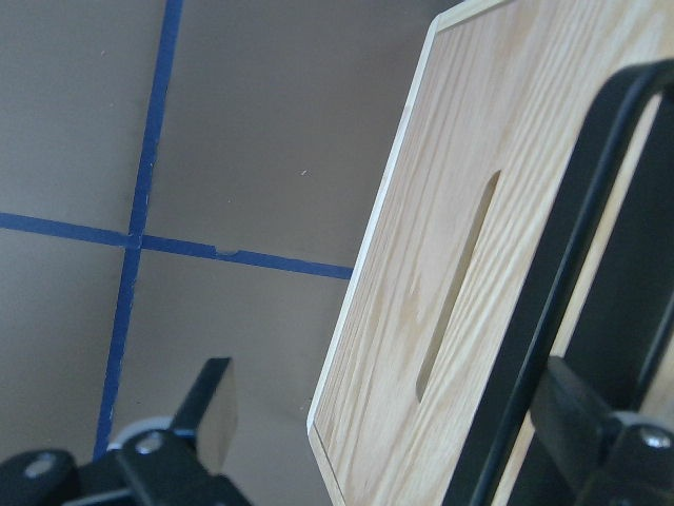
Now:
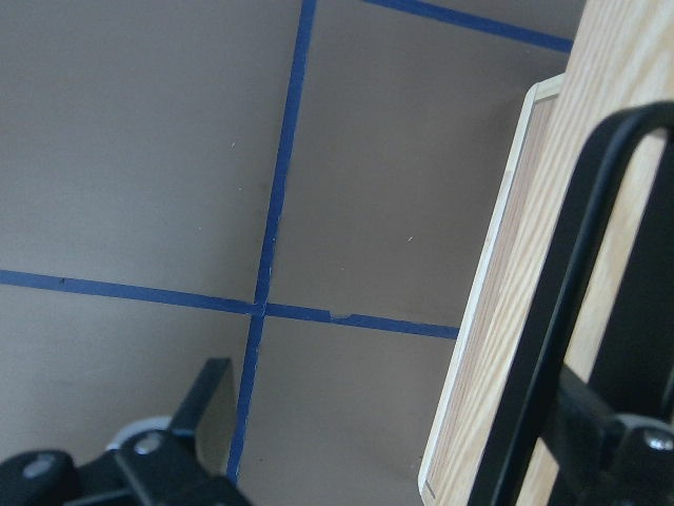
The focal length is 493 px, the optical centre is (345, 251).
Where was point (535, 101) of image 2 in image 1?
[437, 32]
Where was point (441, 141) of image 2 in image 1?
[339, 69]
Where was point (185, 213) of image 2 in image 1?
[45, 128]
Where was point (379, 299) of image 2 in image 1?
[269, 235]
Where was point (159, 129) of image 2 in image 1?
[11, 27]
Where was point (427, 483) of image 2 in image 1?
[314, 423]
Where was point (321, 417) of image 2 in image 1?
[206, 358]
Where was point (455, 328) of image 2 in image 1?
[348, 268]
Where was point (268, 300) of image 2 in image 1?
[144, 232]
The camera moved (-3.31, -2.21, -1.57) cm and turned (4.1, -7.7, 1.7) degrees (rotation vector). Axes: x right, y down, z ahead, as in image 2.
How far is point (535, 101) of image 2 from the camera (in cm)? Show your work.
Match in image 1: (437, 32)
Lens distortion: small
With the camera's turn undone = (437, 32) rotated by (-4.1, 7.7, -1.7) degrees = (498, 63)
Shift in y = 63 - 101 = -38 px
Pixels from centre = 63 - 251 = -188 px
Depth = (focal length * move down - pixels from centre * move ahead) / shift = (493 * (-2.21) - (-188) * (-1.57)) / (-38) = (-1089.53 - 295.16) / (-38) = -1384.69 / (-38) = 36.4 cm
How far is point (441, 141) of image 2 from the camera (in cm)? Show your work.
Match in image 1: (339, 69)
Lens distortion: small
With the camera's turn undone = (339, 69) rotated by (-4.1, 7.7, -1.7) degrees = (400, 106)
Shift in x = 400 - 441 = -41 px
Pixels from centre = 400 - 345 = 55 px
Depth = (focal length * move right - pixels from centre * move ahead) / shift = (493 * (-3.31) - 55 * (-1.57)) / (-41) = (-1631.83 - (-86.35)) / (-41) = -1545.48 / (-41) = 37.7 cm
